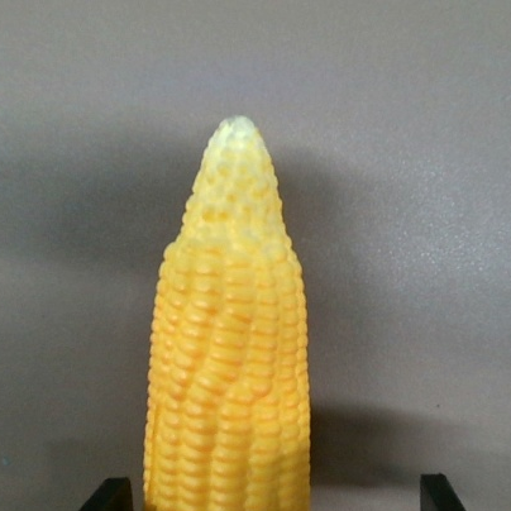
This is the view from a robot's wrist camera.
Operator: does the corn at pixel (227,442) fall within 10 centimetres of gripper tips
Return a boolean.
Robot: true
